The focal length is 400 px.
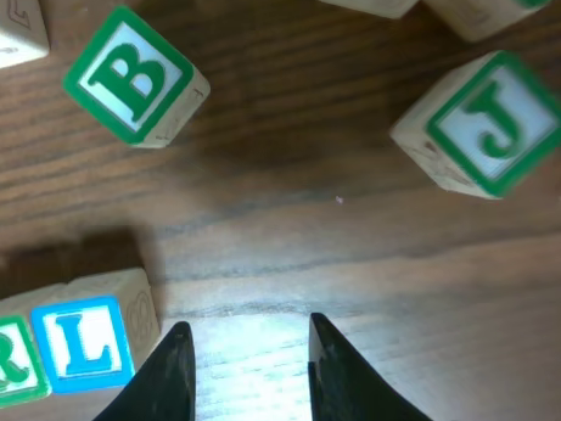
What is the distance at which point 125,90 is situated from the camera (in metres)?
0.11

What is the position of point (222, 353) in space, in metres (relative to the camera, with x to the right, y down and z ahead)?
(-0.023, 0.056, 0.154)

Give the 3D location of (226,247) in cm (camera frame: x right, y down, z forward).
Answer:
(-2.0, 1.4, 14.8)

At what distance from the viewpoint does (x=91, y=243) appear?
5.75 inches

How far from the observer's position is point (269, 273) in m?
0.15

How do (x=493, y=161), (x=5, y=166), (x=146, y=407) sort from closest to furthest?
(x=146, y=407)
(x=493, y=161)
(x=5, y=166)

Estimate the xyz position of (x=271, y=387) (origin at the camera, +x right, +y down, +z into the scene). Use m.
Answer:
(-0.004, 0.070, 0.156)

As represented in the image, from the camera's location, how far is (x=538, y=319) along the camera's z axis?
0.15m

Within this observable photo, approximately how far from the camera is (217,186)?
14.4cm

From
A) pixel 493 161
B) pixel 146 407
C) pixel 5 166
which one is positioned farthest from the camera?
pixel 5 166

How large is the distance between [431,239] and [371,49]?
0.231 ft

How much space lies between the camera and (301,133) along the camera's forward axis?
14.2 centimetres

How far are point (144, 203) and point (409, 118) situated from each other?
0.10m

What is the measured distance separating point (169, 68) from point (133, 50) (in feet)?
0.04

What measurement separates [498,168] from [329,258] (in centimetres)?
6.2

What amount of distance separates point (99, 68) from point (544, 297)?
0.17m

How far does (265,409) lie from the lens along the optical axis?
6.20 inches

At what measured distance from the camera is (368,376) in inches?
2.66

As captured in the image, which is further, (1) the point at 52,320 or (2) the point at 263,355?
(2) the point at 263,355

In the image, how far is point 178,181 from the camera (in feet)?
0.47

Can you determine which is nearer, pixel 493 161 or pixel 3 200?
pixel 493 161

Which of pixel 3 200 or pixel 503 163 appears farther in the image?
pixel 3 200

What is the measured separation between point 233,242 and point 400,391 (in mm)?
87
